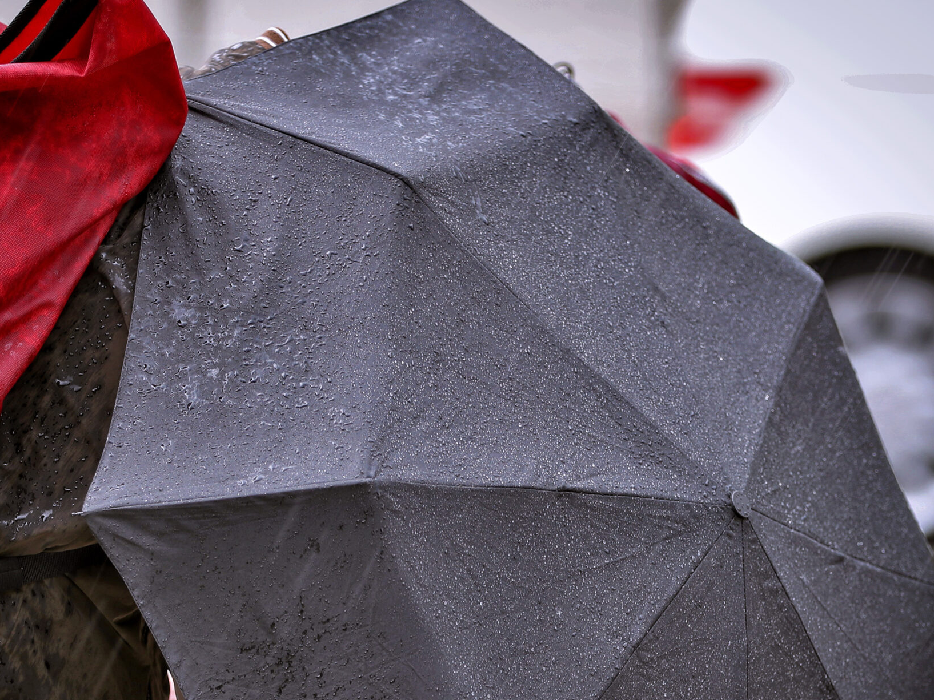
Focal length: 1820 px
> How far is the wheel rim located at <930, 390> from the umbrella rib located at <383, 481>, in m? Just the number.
2.22
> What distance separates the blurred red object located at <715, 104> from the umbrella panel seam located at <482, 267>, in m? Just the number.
2.07
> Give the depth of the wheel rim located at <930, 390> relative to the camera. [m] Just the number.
3.16
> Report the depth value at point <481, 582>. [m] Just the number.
1.24
